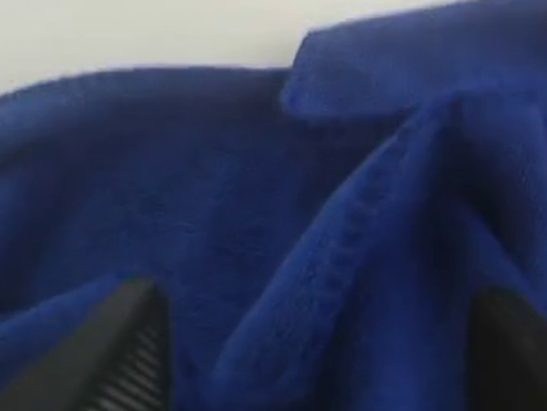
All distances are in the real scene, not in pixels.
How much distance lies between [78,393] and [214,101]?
133 millimetres

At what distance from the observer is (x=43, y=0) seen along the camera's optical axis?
25.7 cm

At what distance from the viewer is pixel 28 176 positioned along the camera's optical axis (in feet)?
0.690

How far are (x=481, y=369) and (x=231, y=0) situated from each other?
16.0 cm

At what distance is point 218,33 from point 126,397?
15.5 centimetres

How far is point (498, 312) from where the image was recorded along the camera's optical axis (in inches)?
4.16

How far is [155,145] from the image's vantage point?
21.3cm

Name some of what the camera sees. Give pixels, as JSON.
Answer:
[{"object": "towel", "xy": [385, 216]}]

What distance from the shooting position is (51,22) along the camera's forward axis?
253 mm

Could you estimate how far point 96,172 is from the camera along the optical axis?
21.3 centimetres

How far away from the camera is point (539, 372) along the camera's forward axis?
0.299 feet

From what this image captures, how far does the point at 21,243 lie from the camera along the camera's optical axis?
210 millimetres

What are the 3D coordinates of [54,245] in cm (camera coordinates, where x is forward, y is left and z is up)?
(21.1, 5.6, -1.0)

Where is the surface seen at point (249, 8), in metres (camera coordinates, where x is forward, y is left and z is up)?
(0.238, 0.007, 0.059)
